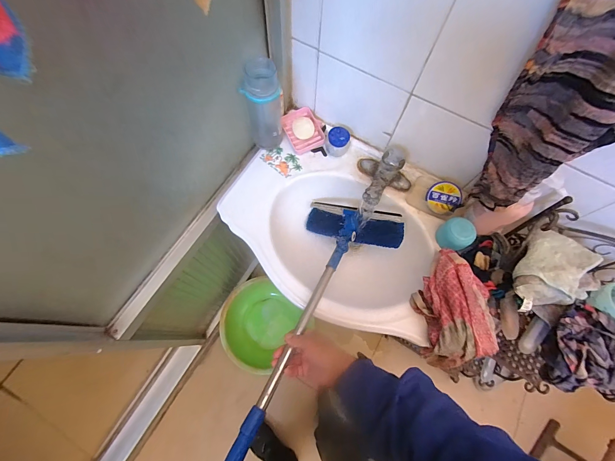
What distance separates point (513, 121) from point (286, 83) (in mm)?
469

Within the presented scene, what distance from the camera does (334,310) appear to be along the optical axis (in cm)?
58.7

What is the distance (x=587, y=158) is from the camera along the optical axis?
46.2 centimetres

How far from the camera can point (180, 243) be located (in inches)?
25.95

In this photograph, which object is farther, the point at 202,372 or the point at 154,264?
the point at 202,372

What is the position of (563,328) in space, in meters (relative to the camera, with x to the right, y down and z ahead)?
(0.458, 0.176, 0.516)

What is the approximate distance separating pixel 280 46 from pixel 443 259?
54.3 centimetres

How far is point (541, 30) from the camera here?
0.365 metres

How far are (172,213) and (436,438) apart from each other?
22.55 inches

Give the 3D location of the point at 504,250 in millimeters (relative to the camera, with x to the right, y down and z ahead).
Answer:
(416, 43, 608)

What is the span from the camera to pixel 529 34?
37.8 cm

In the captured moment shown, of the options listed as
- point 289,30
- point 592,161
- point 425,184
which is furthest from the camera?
point 425,184

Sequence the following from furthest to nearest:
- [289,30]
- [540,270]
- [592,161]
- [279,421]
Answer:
[279,421] > [289,30] > [540,270] > [592,161]

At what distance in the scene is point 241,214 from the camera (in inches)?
25.43

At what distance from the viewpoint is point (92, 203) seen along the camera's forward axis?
18.34 inches

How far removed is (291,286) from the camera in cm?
58.4

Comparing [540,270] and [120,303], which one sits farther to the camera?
[120,303]

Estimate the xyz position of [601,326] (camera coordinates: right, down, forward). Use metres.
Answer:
(0.524, 0.171, 0.513)

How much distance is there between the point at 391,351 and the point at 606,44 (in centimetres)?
111.4

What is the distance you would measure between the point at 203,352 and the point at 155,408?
10.00 inches

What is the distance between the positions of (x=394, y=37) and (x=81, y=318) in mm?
739

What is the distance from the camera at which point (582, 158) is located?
0.466 meters

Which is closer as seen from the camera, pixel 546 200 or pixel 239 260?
pixel 546 200
